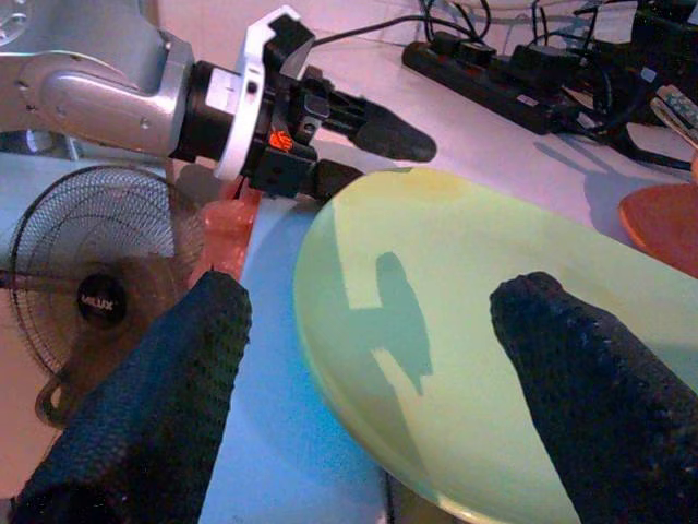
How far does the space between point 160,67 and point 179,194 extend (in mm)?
644

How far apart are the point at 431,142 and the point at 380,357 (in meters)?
0.130

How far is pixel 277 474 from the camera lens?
0.146 meters

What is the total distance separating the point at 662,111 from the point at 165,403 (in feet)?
1.147

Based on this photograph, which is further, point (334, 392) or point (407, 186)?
point (407, 186)

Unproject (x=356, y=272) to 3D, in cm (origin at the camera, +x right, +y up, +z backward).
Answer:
(0.3, -0.8, -20.8)

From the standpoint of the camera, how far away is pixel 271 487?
143 millimetres

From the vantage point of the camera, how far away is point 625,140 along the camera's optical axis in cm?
43.6

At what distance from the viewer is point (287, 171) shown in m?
0.223

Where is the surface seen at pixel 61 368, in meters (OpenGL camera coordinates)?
(-0.557, -0.219, -0.839)

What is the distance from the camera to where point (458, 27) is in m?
0.621

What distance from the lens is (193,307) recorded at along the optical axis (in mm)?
80

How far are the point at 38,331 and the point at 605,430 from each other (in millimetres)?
997

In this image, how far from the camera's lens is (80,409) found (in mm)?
61

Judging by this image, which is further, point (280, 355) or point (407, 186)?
point (407, 186)

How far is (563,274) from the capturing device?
0.247 meters

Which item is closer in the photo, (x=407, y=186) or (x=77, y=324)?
(x=407, y=186)

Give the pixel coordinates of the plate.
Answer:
[470, 360]
